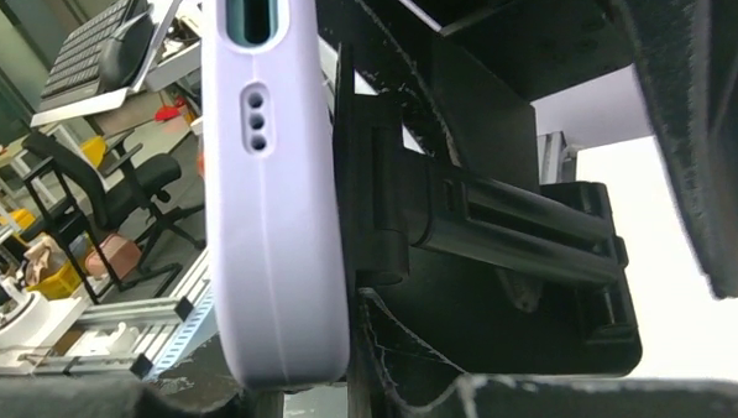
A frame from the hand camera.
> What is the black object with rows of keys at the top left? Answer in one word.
Keyboard
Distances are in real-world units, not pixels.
> how far apart the point at (297, 161) and the point at (561, 302)
13.5 centimetres
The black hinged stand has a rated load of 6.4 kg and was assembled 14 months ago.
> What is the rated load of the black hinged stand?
Its rated load is 6.4 kg.
> From this vantage point, how far off is the point at (723, 187)?
13.6 centimetres
> For this photo, is the point at (83, 83) or the phone stand located at (493, 234) closer to the camera?
The phone stand located at (493, 234)
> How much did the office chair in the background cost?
Can't tell from the photo.
> Can you estimate how far the point at (41, 221) is from the phone stand located at (493, 234)?
283.3 centimetres
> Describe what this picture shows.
A phone in a pale lavender case sits against a black hinged stand, with an office chair, a keyboard and a mouse in a cluttered workspace behind it.
